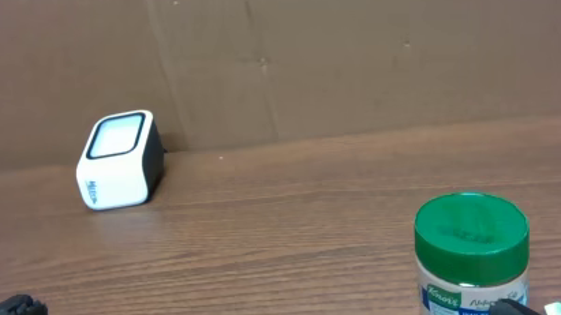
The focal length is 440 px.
is the point at (295, 210) closer than 800 millimetres to the camera
Return a boolean.
=> True
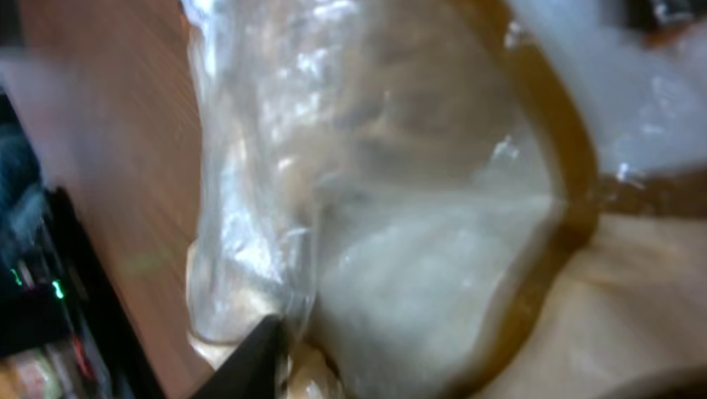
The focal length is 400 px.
is the point at (162, 357) closer than 200 millimetres to the camera
Return a boolean.
=> False
